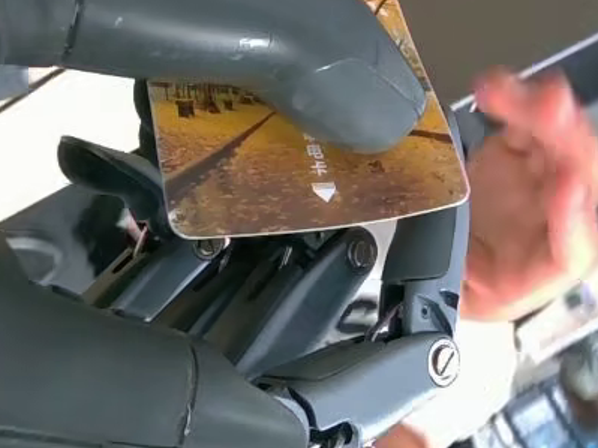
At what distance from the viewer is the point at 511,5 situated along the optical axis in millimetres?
364

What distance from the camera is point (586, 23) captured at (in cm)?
34.2

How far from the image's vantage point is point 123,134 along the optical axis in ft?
2.144

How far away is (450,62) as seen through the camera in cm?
35.5

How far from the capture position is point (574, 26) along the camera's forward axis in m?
0.343
